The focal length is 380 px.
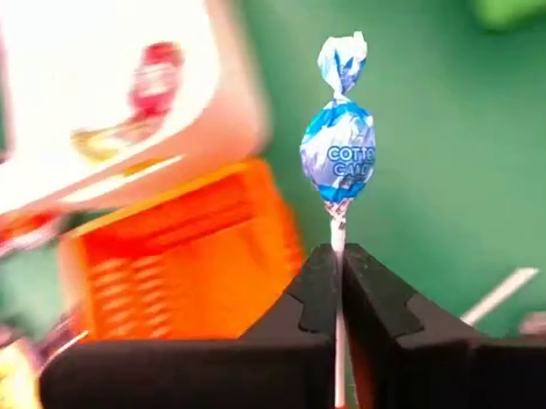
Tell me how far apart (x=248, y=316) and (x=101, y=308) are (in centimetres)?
7.6

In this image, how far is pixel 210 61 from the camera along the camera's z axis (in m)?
0.150

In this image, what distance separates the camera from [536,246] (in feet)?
0.547

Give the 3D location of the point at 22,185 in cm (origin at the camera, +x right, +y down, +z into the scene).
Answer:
(-12.8, -0.9, 20.2)

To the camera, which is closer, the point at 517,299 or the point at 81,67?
the point at 517,299

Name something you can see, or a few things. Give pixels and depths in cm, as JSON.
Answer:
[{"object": "blue-wrapped round lollipop", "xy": [337, 136], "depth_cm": 9.4}]

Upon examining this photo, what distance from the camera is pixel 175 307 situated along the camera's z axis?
232 millimetres

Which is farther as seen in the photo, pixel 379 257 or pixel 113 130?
pixel 113 130

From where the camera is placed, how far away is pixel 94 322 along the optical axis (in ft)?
0.625

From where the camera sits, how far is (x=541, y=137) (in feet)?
0.561

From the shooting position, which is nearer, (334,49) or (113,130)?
(334,49)

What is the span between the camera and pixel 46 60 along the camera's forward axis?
9.88 inches

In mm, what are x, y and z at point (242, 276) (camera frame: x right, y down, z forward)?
(-17, 42, 221)

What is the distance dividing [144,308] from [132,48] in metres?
0.182

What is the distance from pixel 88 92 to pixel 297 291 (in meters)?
0.262

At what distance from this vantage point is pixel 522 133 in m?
0.175

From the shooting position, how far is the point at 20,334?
0.284 m

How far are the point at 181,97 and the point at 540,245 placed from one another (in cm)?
21.3
